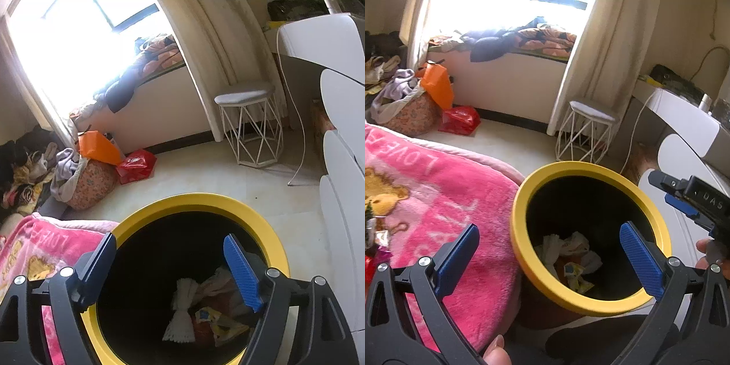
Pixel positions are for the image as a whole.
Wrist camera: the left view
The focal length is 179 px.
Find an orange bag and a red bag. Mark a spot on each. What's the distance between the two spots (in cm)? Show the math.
Orange bag: pixel (97, 148), depth ~ 139.9 cm
Red bag: pixel (136, 166), depth ~ 144.1 cm
Difference across the image ~ 37.6 cm
Depth difference = 144.1 - 139.9 = 4.2 cm
Distance = sqrt(difference across the image**2 + depth difference**2) = sqrt(37.6**2 + 4.2**2) = 37.8 cm
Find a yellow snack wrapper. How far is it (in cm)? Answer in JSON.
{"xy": [218, 320], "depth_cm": 25.8}
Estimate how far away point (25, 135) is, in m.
1.475
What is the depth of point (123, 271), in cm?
26.5
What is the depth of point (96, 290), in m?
0.077
